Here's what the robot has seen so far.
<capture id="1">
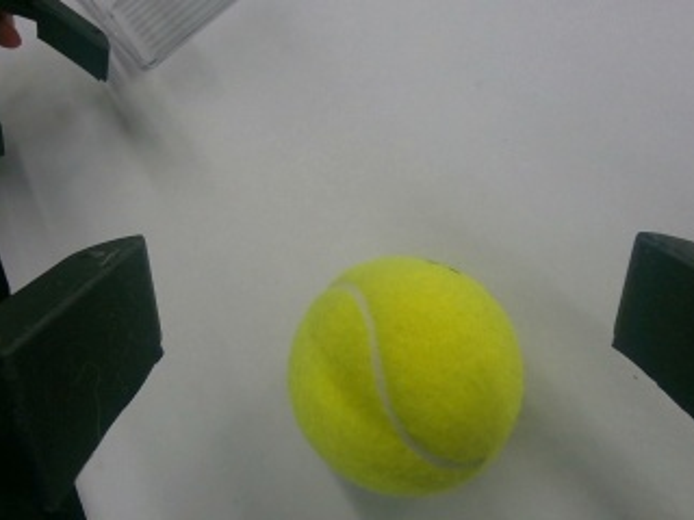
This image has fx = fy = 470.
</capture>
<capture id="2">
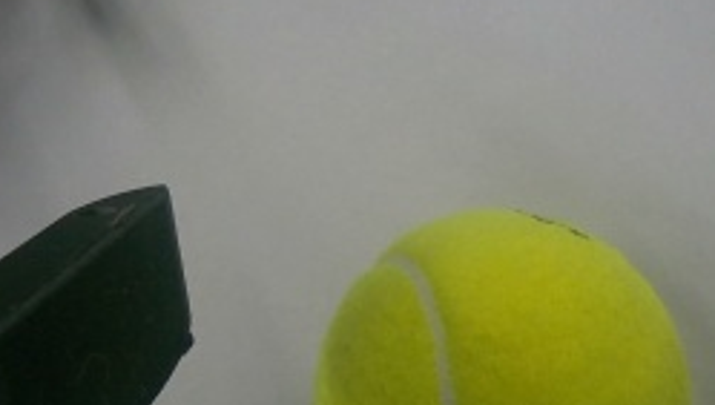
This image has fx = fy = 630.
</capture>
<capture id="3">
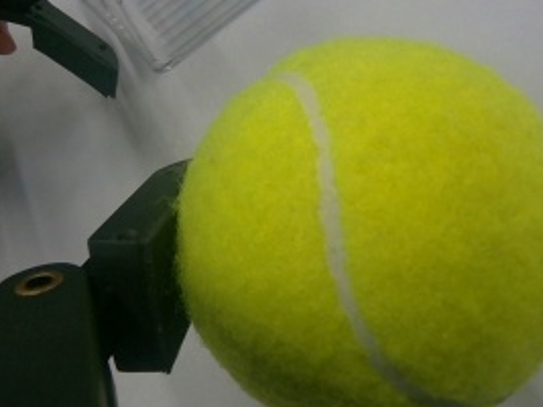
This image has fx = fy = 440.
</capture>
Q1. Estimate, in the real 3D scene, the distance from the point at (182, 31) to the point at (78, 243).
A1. approx. 133 millimeters

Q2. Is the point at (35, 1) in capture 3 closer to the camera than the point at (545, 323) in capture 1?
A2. no

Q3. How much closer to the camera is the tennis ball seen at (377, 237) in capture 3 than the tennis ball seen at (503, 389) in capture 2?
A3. 29 millimeters

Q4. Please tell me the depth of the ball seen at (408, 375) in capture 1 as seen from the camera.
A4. approx. 108 millimeters

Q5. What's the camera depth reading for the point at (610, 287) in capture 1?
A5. approx. 158 millimeters

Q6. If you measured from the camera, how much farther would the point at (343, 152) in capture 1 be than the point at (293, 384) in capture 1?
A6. approx. 94 millimeters

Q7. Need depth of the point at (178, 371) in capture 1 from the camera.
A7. approx. 203 millimeters

